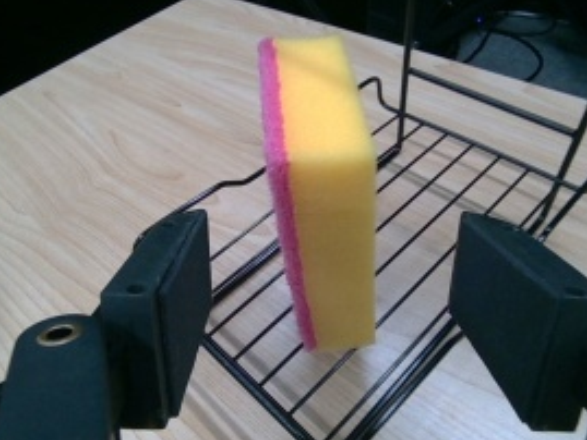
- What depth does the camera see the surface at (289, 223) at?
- The z-distance from the camera to the surface at (289, 223) is 0.140 m.
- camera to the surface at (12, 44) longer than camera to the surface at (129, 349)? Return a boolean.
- True
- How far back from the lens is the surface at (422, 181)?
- Seen from the camera, the surface at (422, 181) lies at a depth of 0.317 m.
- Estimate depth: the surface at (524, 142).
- The depth at the surface at (524, 142) is 0.331 m.
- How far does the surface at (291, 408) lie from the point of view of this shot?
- The estimated depth of the surface at (291, 408) from the camera is 0.224 m.
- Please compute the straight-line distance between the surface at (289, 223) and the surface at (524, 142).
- A string stretched from the surface at (289, 223) to the surface at (524, 142) would measure 0.257 m.
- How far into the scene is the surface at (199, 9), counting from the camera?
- From the lens, the surface at (199, 9) is about 0.545 m away.
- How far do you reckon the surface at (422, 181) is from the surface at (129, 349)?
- The surface at (422, 181) and the surface at (129, 349) sit about 0.274 m from each other.
